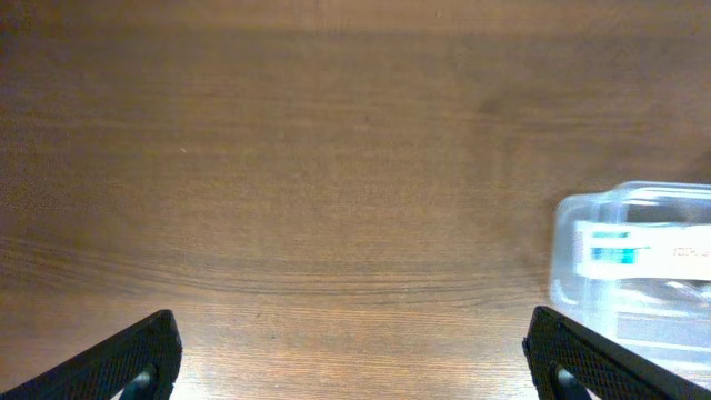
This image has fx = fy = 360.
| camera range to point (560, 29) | 355 millimetres. |
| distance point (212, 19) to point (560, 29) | 347 millimetres. |
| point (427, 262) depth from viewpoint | 358 millimetres. |
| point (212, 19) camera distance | 360 millimetres. |
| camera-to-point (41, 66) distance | 362 millimetres. |
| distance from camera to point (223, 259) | 361 millimetres. |
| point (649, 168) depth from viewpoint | 355 millimetres. |
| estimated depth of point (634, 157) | 354 millimetres. |
